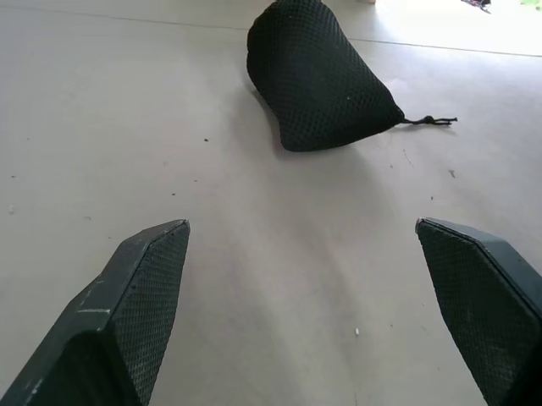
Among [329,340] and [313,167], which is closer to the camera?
[329,340]

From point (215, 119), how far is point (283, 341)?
136 mm

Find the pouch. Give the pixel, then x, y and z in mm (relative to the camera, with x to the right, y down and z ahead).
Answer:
(317, 75), at (28, -79, 204)

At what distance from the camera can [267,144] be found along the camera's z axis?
0.203 metres

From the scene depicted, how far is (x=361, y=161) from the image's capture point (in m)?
0.216

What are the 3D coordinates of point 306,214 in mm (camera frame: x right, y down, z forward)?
(18, 5, 174)

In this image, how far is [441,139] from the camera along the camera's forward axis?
0.261m

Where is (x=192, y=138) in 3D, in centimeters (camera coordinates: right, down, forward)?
(-4.5, -3.8, 19.0)

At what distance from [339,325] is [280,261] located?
0.037 metres

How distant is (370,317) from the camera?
5.71 inches

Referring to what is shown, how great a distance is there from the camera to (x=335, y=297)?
5.85 inches

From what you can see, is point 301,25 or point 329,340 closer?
point 329,340

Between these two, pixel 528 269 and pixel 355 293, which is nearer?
pixel 528 269

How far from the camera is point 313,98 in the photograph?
0.657ft

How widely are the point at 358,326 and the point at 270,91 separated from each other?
0.149 metres

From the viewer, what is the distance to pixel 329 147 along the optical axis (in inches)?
8.36

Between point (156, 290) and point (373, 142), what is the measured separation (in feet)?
0.659

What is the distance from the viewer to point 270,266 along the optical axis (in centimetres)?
15.0
